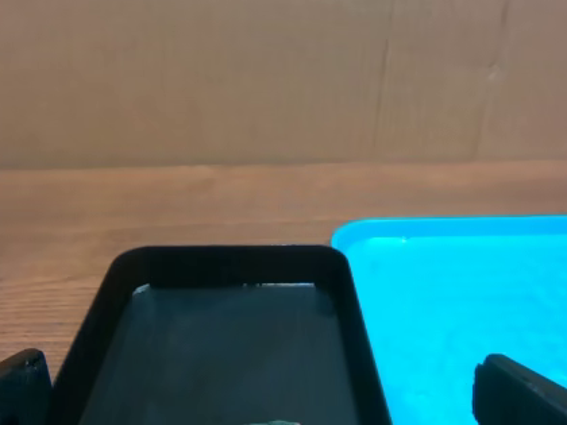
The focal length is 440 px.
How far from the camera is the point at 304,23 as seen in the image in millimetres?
530

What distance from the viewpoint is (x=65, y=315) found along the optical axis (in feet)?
1.12

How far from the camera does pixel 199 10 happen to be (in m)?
0.51

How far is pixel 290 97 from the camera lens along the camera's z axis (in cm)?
57.1

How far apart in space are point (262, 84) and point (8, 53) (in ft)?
1.02

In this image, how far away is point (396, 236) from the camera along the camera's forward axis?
0.45 meters

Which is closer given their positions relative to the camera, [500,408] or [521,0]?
[500,408]

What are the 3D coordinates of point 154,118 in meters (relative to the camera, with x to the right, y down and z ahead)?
(-0.170, -0.124, 0.569)

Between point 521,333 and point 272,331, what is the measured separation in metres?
0.19

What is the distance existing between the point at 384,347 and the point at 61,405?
213mm

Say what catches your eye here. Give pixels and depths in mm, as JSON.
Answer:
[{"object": "black tray", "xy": [222, 261], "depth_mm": 363}, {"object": "cardboard wall", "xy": [235, 69], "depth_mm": 549}]

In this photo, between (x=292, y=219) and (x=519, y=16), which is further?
(x=519, y=16)

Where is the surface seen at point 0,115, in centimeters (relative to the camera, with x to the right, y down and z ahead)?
(-36.7, -12.6, 55.0)

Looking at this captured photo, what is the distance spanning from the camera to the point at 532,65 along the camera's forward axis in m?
0.58

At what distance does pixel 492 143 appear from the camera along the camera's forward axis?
0.63 m

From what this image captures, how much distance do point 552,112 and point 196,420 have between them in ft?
1.99

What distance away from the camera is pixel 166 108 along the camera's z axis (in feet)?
1.85

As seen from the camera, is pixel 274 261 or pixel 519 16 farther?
pixel 519 16
